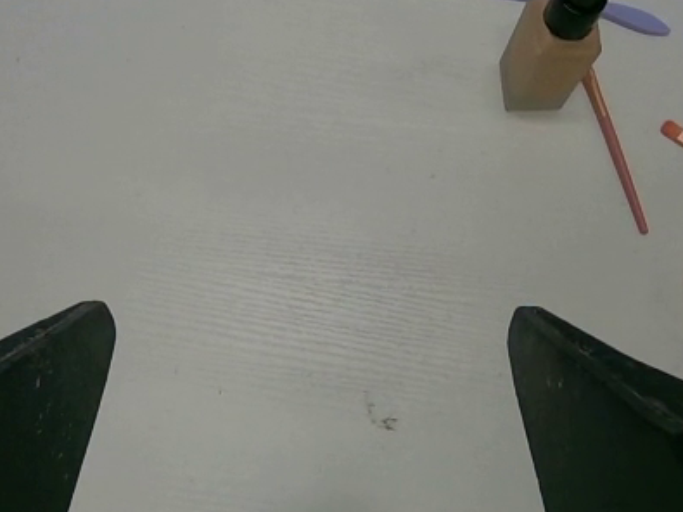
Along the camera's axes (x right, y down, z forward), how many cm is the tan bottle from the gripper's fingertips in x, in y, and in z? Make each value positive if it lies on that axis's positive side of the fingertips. [10.6, -10.4, 15.9]
